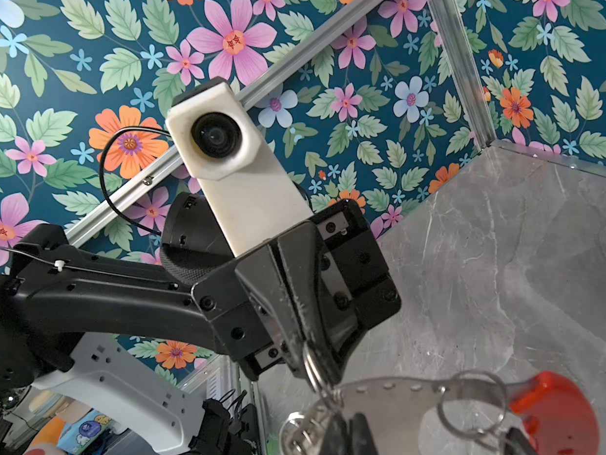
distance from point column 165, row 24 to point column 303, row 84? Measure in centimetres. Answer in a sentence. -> The distance is about 24.5 centimetres.
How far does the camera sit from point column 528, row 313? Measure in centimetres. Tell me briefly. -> Around 41.8 centimetres.
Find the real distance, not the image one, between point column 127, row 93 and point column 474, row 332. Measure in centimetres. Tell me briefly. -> ~67.8 centimetres
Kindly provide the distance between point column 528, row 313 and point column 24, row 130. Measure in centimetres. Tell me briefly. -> About 82.8 centimetres apart.
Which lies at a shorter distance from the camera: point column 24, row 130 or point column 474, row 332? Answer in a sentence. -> I'd say point column 474, row 332.
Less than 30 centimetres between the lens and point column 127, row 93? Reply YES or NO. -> NO
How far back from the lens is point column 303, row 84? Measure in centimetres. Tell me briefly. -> Maybe 67.1 centimetres.
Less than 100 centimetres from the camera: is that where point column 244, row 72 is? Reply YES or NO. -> YES
